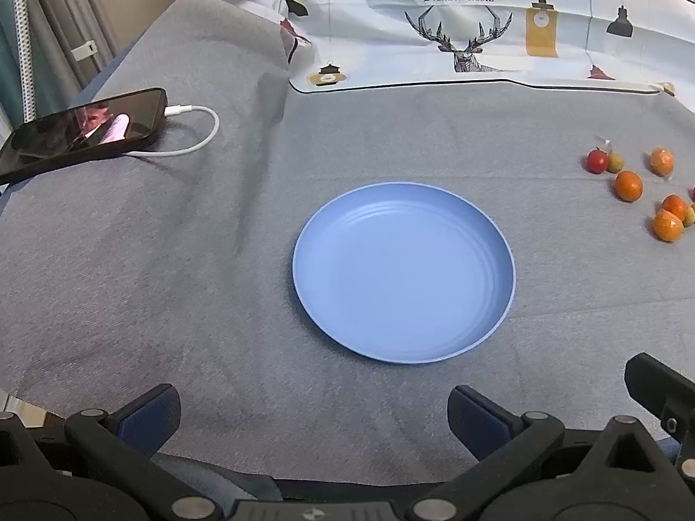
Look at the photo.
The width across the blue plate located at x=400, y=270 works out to 0.197 m.
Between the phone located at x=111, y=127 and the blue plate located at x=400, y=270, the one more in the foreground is the phone.
